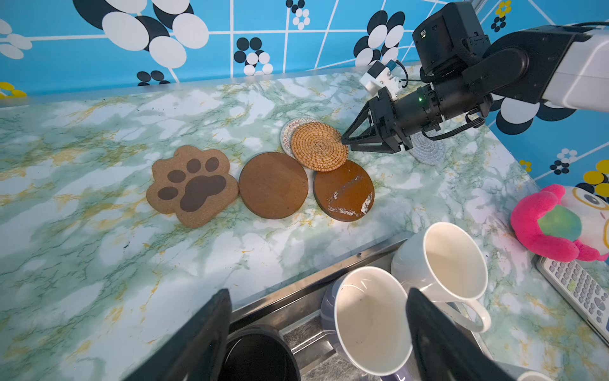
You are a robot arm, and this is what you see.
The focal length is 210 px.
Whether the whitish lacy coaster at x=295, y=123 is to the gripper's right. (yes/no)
No

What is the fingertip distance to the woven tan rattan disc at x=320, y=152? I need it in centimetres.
Roughly 30.7 centimeters

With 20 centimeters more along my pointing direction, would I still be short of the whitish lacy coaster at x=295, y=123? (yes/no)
Yes

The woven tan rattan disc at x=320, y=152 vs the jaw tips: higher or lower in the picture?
Higher

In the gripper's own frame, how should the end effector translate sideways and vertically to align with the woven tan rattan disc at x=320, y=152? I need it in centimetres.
0.9 centimeters right, 4.9 centimeters down

